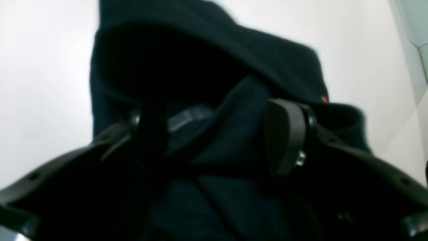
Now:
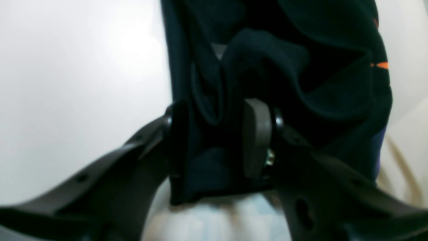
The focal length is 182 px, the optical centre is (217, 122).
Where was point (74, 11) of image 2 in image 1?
out of view
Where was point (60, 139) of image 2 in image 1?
out of view
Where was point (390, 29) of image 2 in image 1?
[348, 79]
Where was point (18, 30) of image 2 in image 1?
out of view
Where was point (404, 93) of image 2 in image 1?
[373, 140]
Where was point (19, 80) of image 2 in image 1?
out of view
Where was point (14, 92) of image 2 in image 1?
out of view
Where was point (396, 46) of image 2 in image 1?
[356, 94]
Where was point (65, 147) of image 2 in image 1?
out of view
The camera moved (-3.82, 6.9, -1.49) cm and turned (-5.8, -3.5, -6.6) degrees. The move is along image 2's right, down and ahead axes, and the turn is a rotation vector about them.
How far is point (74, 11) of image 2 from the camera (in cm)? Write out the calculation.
In image 1: out of view, so can't triangulate
Depth ~ 13.7 cm
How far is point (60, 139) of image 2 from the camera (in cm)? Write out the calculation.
In image 1: out of view, so can't triangulate
Depth ~ 12.7 cm
